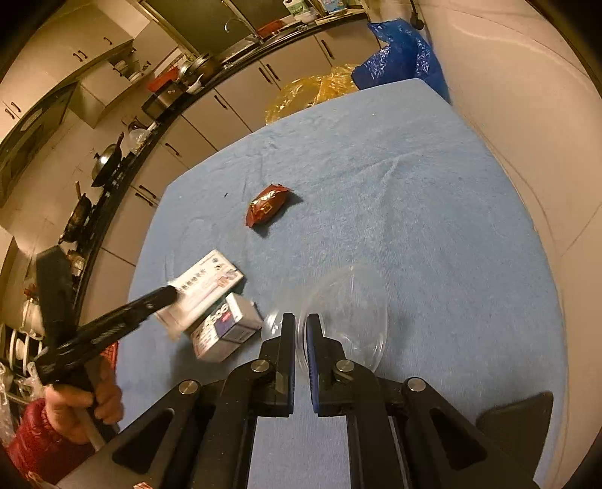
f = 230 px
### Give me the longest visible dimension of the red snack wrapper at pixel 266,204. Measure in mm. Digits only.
73

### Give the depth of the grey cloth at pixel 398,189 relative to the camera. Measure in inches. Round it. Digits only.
9

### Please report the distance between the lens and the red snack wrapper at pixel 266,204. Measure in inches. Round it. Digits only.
11

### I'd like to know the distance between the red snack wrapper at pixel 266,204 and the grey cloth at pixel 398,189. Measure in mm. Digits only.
159

